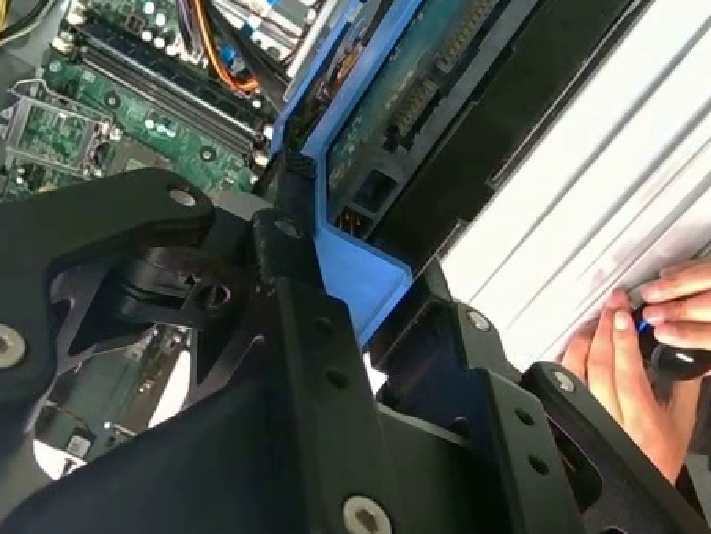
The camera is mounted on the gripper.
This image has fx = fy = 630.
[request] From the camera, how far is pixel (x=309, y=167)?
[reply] 145 millimeters
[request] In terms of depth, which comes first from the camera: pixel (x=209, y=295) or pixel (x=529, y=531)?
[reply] Pixel (x=529, y=531)
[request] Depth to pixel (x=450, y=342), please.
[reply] 119 millimeters
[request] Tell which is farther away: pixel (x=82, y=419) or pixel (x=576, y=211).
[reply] Pixel (x=576, y=211)
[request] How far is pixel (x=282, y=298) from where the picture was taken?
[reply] 89 millimeters
